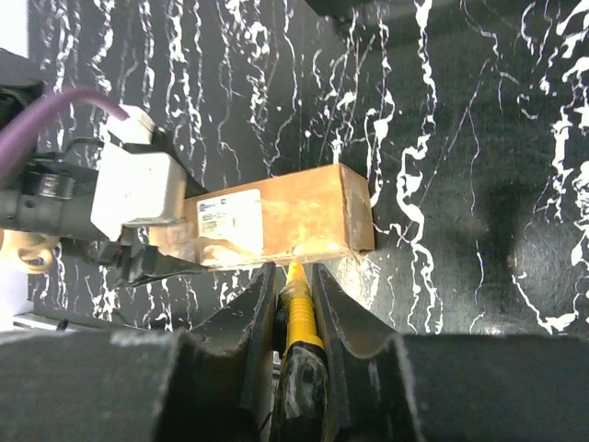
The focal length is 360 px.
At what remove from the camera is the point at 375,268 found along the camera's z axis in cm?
35.4

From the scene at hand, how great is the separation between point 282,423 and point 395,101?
1.064 ft

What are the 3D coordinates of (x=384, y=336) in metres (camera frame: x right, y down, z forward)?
(0.018, 0.023, 0.076)

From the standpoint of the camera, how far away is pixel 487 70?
304mm

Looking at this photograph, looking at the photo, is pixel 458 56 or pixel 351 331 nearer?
pixel 351 331

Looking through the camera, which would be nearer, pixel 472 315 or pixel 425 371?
pixel 425 371

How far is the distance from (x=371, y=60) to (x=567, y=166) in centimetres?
19.6

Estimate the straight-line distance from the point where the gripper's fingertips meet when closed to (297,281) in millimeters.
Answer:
7

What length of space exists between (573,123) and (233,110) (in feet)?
1.11

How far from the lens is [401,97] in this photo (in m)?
0.34

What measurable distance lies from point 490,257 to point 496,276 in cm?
1.7

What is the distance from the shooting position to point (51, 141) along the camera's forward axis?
63.9cm

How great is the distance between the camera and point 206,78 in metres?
0.46

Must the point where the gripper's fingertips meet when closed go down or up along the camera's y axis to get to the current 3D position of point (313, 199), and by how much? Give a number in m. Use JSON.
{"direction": "up", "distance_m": 0.041}

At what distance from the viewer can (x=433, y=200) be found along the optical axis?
0.33 metres

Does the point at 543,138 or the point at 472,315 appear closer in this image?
the point at 543,138

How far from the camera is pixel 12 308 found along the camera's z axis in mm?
713

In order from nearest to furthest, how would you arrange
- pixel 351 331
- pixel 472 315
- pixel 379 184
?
pixel 351 331 → pixel 472 315 → pixel 379 184

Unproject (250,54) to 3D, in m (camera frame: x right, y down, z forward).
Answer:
(-0.056, -0.201, 0.424)

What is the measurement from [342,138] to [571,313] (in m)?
0.25

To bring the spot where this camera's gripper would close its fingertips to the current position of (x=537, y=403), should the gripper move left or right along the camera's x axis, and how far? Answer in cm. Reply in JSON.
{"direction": "right", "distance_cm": 2.2}

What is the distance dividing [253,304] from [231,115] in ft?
1.25

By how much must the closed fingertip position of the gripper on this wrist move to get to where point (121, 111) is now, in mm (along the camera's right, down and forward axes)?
(-99, -84, 56)

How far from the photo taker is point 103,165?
0.22 m

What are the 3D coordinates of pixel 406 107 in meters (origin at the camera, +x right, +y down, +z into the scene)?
(0.102, -0.111, 0.338)

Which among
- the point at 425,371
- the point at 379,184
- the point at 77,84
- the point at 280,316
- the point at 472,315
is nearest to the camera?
the point at 425,371

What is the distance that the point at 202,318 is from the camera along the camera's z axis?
466 millimetres
